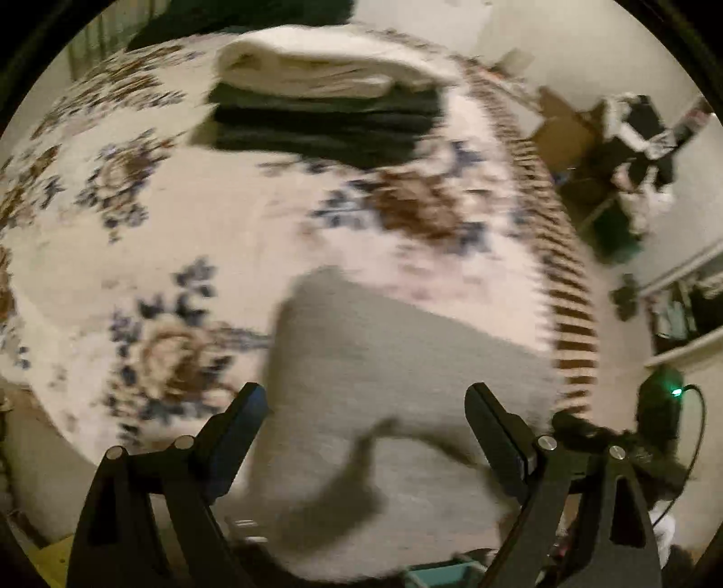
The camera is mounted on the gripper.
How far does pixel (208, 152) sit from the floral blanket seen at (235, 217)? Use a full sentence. The Euclidean distance from the floral blanket seen at (235, 217) to pixel (208, 152) measures 14.8cm.
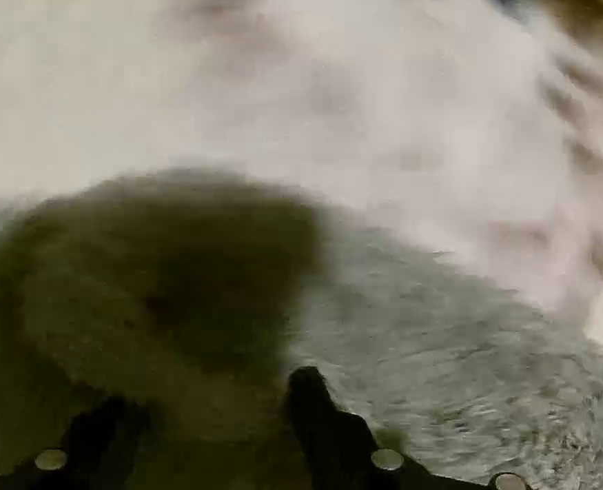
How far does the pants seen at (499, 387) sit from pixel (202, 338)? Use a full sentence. The Euclidean distance from pixel (202, 338) to the pants seen at (499, 387) measures 11.4cm.
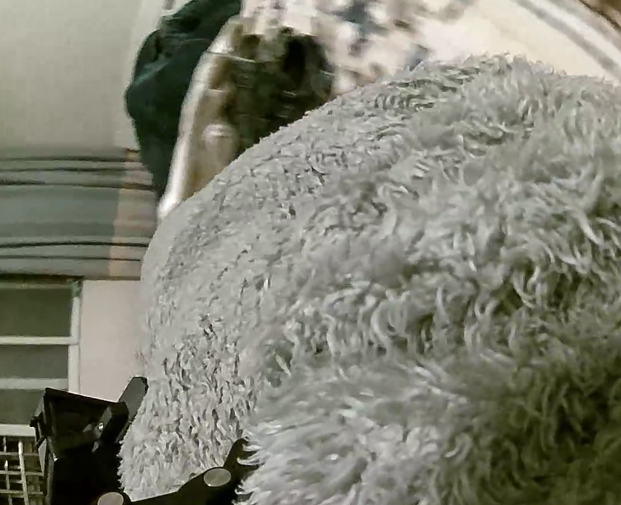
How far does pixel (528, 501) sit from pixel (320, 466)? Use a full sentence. The Euclidean distance from pixel (320, 466) to pixel (528, 501) measures 4.2cm.
